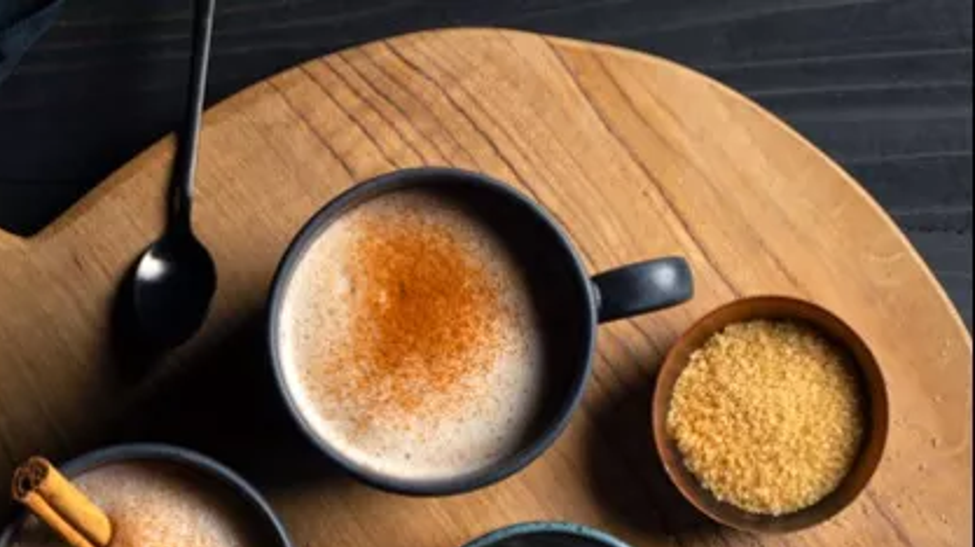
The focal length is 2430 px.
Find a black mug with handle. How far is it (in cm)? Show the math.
Position in the image: (550, 295)
Edge pixels: (270, 337), (690, 281)
Apparent size = sqrt((690 - 270)^2 + (337 - 281)^2) = 424 px
True size ≈ 11.6 cm
Depth = focal length * true size / apparent size = 2430 * 11.6 / 424 = 66.5 cm
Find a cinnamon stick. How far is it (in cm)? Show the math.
Position in the image: (61, 508)
Edge pixels: (17, 468), (106, 545)
Apparent size = sqrt((106 - 17)^2 + (545 - 468)^2) = 118 px
True size ≈ 3.0 cm
Depth = focal length * true size / apparent size = 2430 * 3.0 / 118 = 61.8 cm
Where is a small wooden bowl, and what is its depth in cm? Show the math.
Position in the image: (868, 384)
Edge pixels: (721, 309), (826, 520)
Apparent size = sqrt((826 - 721)^2 + (520 - 309)^2) = 236 px
True size ≈ 6.6 cm
Depth = focal length * true size / apparent size = 2430 * 6.6 / 236 = 68.0 cm
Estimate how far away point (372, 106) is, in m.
0.688
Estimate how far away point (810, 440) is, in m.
0.687
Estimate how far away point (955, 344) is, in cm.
69.8
